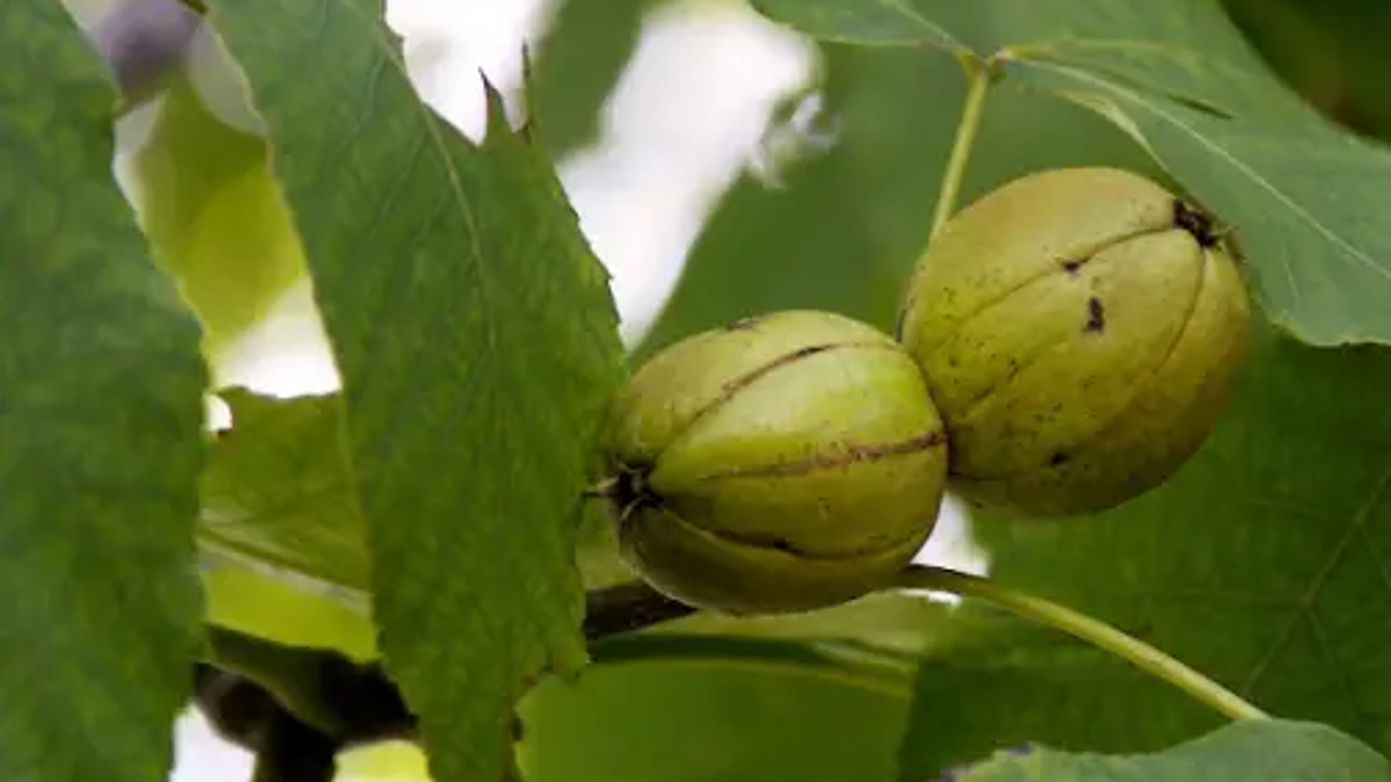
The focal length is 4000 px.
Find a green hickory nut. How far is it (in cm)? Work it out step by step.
Location: (1077, 338)
Endpoints: (991, 504), (1154, 183)
Apparent span = √((1154 - 991)² + (504 - 183)²) = 360 px
Actual span ≈ 3.5 cm
Distance from the camera = focal length · actual span / apparent span = 4000 · 3.5 / 360 = 38.9 cm
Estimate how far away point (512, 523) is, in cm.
36.3
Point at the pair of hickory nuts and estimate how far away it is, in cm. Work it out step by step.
Location: (941, 402)
Endpoints: (615, 529), (1240, 274)
Apparent span = √((1240 - 615)² + (529 - 274)²) = 675 px
Actual span ≈ 6.6 cm
Distance from the camera = focal length · actual span / apparent span = 4000 · 6.6 / 675 = 39.1 cm
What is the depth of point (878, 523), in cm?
38.5
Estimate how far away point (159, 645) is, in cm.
32.2
